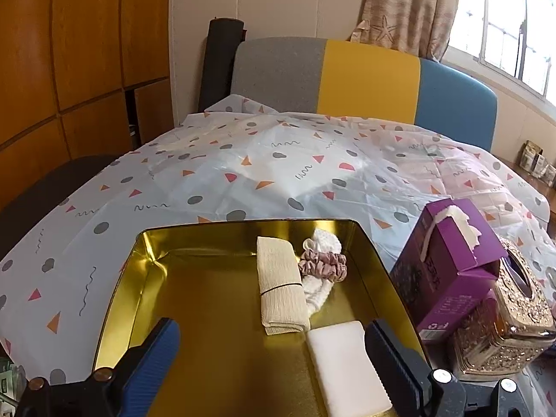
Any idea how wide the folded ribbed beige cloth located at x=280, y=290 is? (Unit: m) 0.042 metres
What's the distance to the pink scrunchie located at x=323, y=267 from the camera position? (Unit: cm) 27.8 centimetres
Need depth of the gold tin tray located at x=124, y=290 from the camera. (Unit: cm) 24.3 centimetres
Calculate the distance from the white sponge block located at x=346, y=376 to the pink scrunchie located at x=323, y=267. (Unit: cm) 11.8 centimetres
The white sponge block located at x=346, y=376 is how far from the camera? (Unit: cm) 20.4 centimetres
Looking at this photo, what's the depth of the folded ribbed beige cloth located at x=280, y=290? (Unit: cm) 25.3 centimetres
